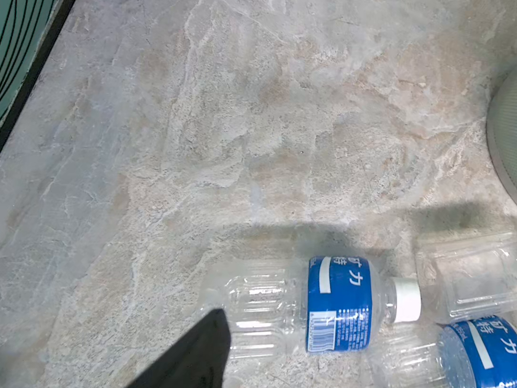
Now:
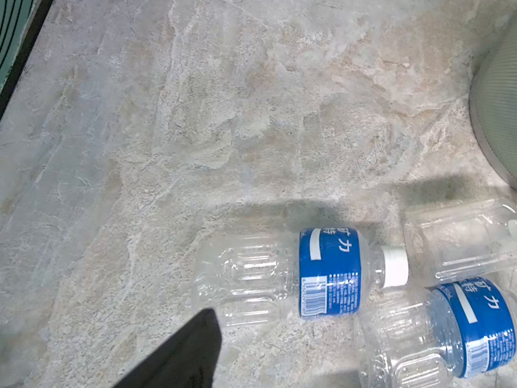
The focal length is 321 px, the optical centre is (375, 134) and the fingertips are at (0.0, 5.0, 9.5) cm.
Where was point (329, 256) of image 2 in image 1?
[339, 289]
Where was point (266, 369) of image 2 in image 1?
out of view
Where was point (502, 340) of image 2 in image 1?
out of view
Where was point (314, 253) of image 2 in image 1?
[324, 286]
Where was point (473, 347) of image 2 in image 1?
out of view
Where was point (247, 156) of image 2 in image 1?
[257, 175]
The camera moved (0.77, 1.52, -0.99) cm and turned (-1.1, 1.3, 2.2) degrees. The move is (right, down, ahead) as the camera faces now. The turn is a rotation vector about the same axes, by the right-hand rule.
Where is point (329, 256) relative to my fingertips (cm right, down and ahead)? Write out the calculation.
Match in image 1: (339, 289)
Lens distortion: small
With the camera's turn undone = (339, 289) rotated by (1.1, -1.3, -2.2) degrees = (338, 283)
Disparity in y = 283 - 256 = 27 px
Pixels from centre = 283 - 134 = 149 px
Depth = (focal length * move down - pixels from centre * move ahead) / disparity = (321 * 1.52 - 149 * (-0.99)) / 27 = (487.92 - (-147.51)) / 27 = 635.43 / 27 = 23.5 cm
Right of the camera ≈ -3.4 cm
Down from the camera ≈ 8.4 cm
Offset = (right, down, depth) - fingertips = (-3.4, 8.4, 23.5) - (0.0, 5.0, 9.5) = (-3.4, 3.4, 14.0) cm
Would closing now pinch that exact spot? no
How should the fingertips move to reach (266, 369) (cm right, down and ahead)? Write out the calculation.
Match in image 1: out of view, so can't triangulate
Estimated depth ≈ 25.7 cm
Right of the camera ≈ -8.8 cm
Down from the camera ≈ 17.6 cm
Offset = (right, down, depth) - fingertips = (-8.8, 17.6, 25.7) - (0.0, 5.0, 9.5) = (-8.8, 12.6, 16.2) cm
Would closing now pinch that exact spot? no
